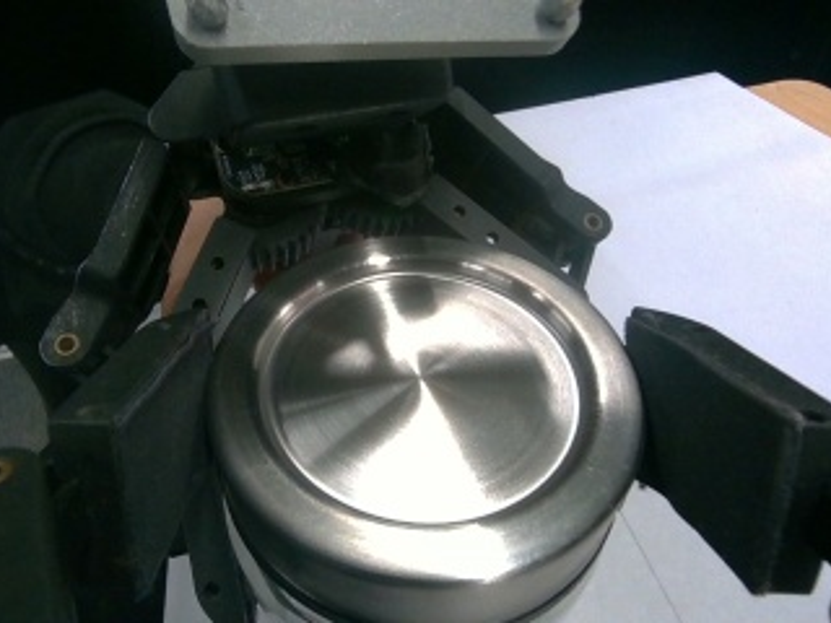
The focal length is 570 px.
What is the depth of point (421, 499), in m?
0.071
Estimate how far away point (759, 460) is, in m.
0.066
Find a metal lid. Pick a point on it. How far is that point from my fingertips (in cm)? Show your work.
Where the fingertips would meet: pixel (412, 344), depth ~ 11.2 cm
Metal lid: pixel (424, 382), depth ~ 8.3 cm
Ahead = object depth - fingertip depth = 8.3 - 11.2 = -2.9 cm
Right of the fingertips ~ -0.1 cm
Down from the fingertips ~ 0.4 cm
Straight-line distance = sqrt(ahead**2 + right**2 + down**2) = sqrt((-2.9)**2 + (-0.1)**2 + 0.4**2) = 2.9 cm
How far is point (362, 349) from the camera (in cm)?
8.6
